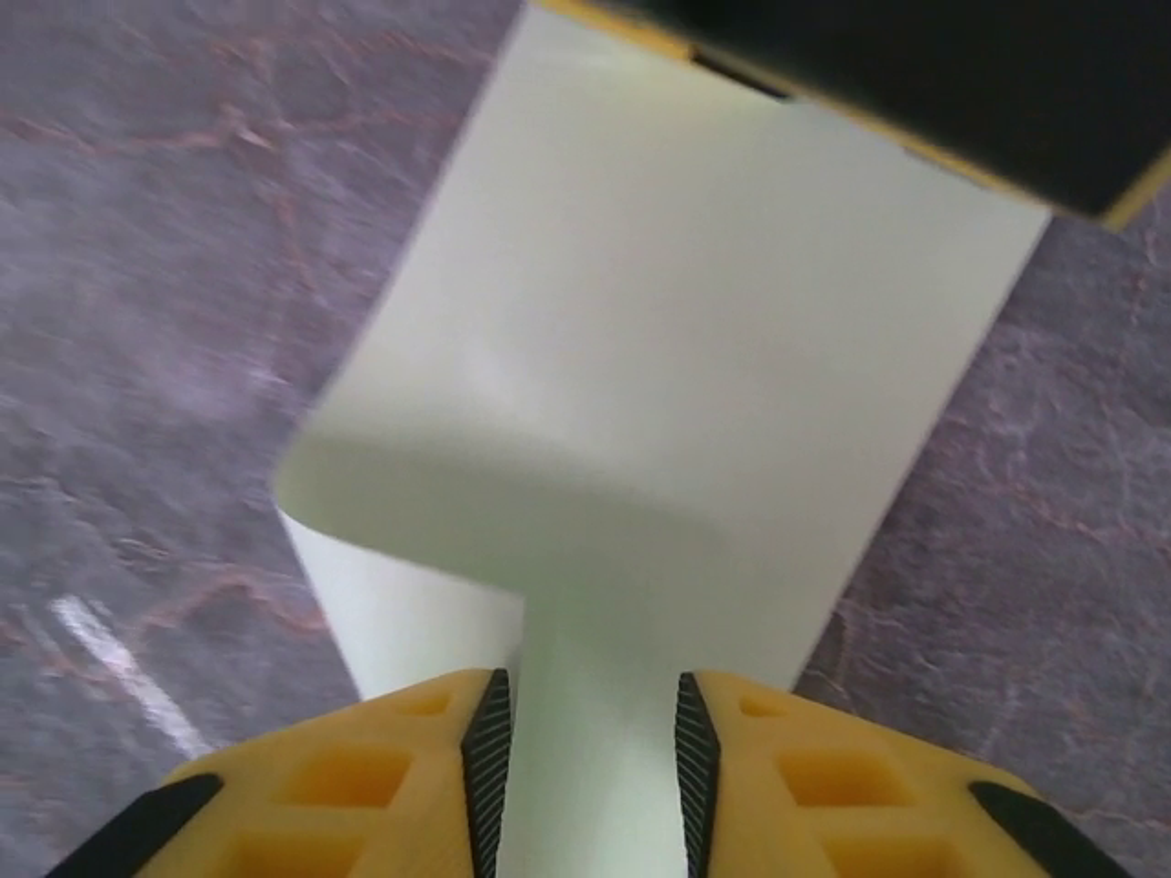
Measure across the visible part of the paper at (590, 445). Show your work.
Real size ≈ 9.7 cm
Edges: (369, 327), (845, 582)
Apparent size = √((845 − 369)² + (582 − 327)²) = 540 px
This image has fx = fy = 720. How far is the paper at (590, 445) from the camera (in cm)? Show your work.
Depth = focal length × real size / apparent size = 720 × 9.7 / 540 = 12.9 cm
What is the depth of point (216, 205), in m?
0.148
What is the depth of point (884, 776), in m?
0.068
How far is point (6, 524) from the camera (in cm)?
16.4
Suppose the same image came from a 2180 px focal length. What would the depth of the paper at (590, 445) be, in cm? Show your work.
Depth = focal length × real size / apparent size = 2180 × 9.7 / 540 = 39.2 cm
